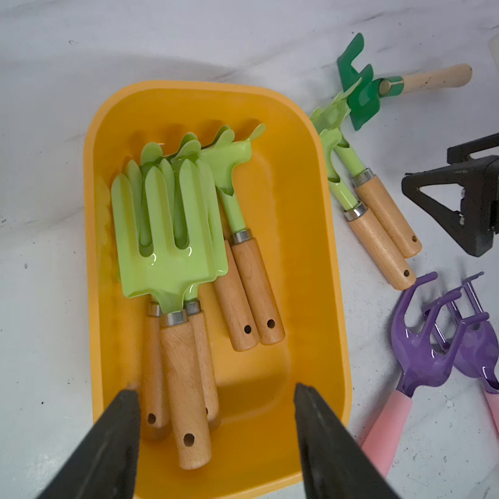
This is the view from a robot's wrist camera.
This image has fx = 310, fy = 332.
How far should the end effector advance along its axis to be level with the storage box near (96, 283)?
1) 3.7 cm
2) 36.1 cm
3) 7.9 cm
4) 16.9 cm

3

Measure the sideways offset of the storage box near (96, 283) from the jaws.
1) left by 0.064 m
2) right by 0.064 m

1

